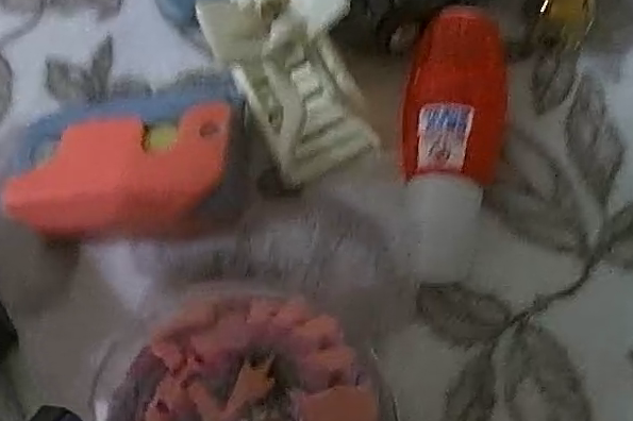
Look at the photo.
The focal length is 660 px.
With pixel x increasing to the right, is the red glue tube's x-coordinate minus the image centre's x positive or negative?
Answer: Positive
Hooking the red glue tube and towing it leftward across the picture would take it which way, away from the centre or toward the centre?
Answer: Toward the centre
